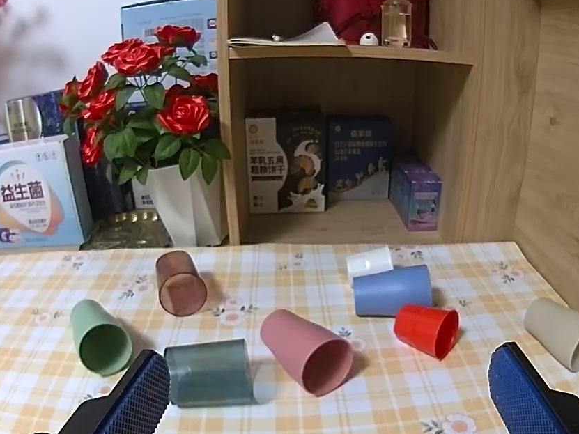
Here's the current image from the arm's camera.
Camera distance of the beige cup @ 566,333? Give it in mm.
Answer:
Approximately 471 mm.
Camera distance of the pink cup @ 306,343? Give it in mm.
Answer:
Approximately 448 mm.
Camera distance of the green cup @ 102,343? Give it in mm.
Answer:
Approximately 490 mm.
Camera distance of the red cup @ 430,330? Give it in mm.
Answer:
Approximately 498 mm.
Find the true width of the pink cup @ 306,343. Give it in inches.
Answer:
Approximately 2.4 in.
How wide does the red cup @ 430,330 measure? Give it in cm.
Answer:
Approximately 5.5 cm.
